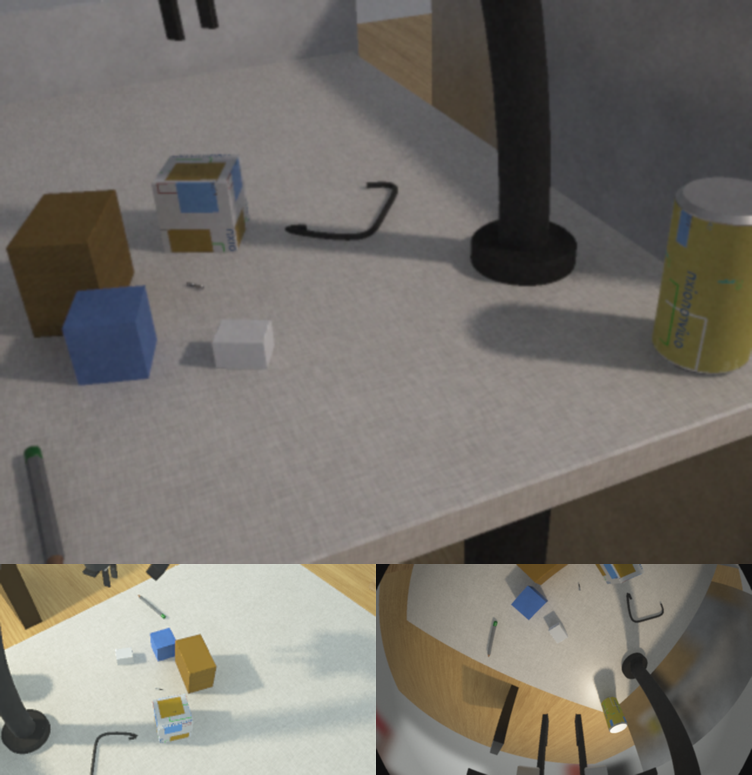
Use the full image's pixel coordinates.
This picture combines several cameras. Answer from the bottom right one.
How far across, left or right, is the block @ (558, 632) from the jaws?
Left: 0.3 inches
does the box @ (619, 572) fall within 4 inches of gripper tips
Nope
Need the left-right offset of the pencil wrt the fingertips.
Left: 7.0 inches
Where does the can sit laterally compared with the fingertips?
Right: 6.5 inches
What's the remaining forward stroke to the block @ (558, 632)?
Approx. 8.3 inches
